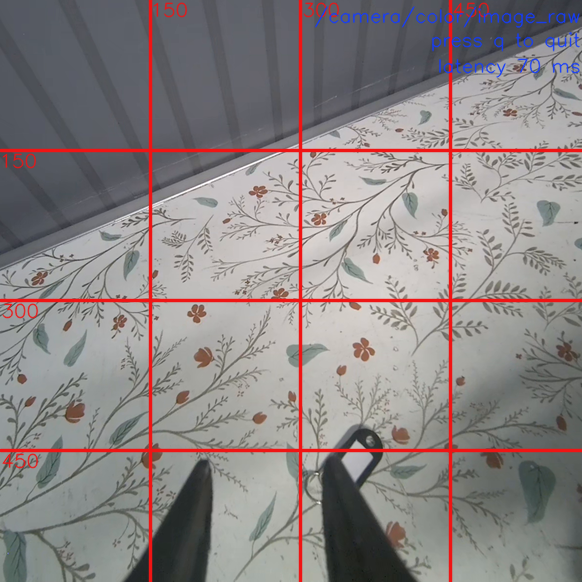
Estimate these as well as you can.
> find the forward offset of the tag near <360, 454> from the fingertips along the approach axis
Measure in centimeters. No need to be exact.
9cm
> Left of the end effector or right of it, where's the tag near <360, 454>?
right
